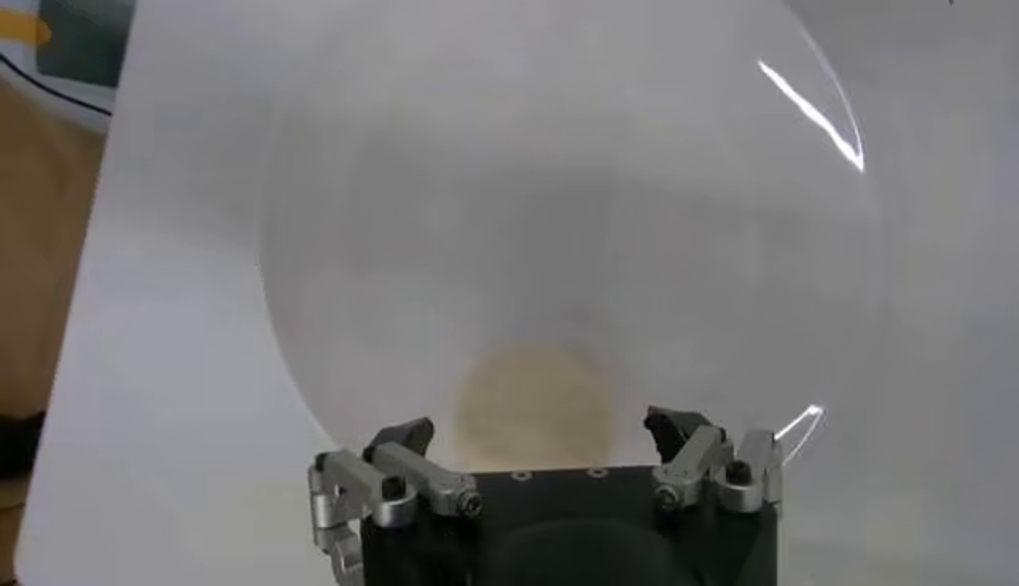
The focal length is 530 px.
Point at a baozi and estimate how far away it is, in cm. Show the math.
Location: (534, 398)
Endpoints: (456, 410), (610, 403)
Apparent size = √((610 - 456)² + (410 - 403)²) = 154 px
Real size ≈ 8.1 cm
Depth = focal length × real size / apparent size = 530 × 8.1 / 154 = 27.9 cm
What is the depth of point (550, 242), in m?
0.278
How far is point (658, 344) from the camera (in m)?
0.282
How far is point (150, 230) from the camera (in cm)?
26.3
